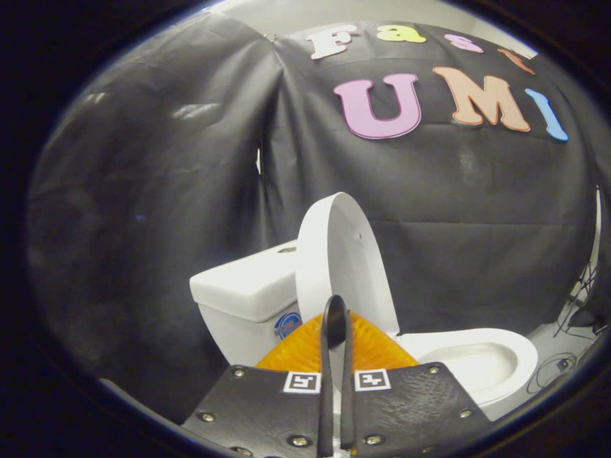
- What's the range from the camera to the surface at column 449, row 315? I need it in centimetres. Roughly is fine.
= 54
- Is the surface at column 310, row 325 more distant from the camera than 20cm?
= no
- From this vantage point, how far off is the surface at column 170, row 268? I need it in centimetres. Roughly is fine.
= 47
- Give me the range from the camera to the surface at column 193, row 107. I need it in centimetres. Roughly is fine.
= 49
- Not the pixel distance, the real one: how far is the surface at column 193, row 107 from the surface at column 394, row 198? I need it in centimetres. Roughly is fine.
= 75
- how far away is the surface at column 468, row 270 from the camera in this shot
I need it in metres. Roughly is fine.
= 0.51
